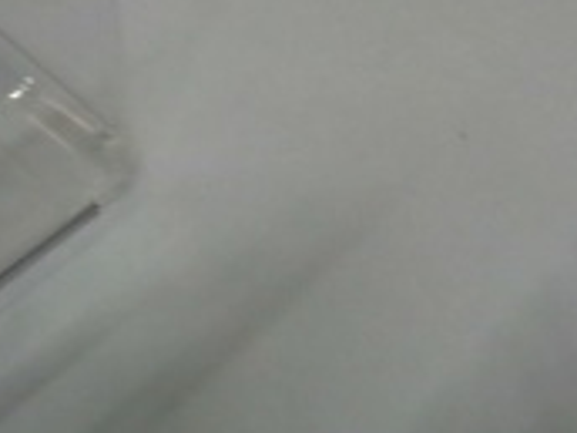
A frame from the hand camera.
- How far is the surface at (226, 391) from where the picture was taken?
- 4.9 in.
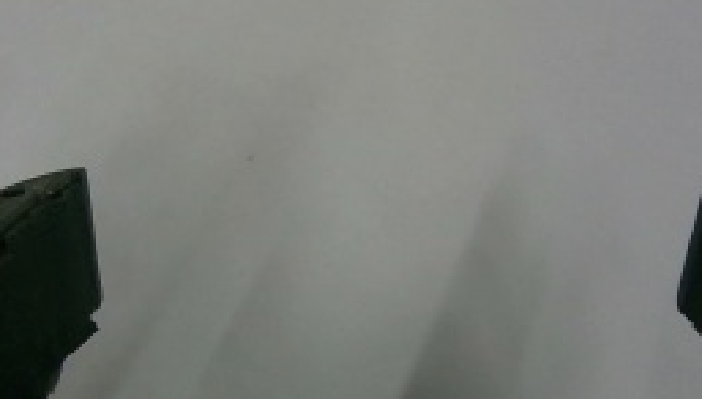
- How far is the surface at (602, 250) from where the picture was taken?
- 6.0 in.
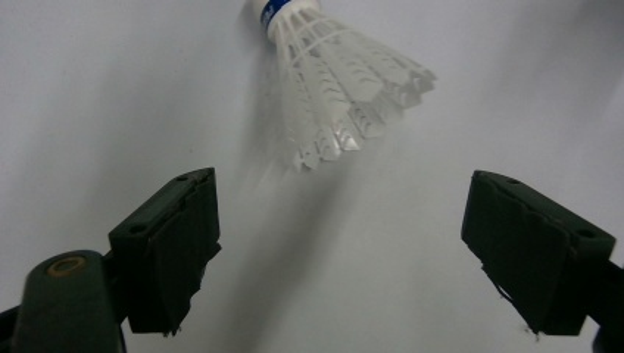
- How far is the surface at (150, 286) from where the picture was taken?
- 2.7 in.
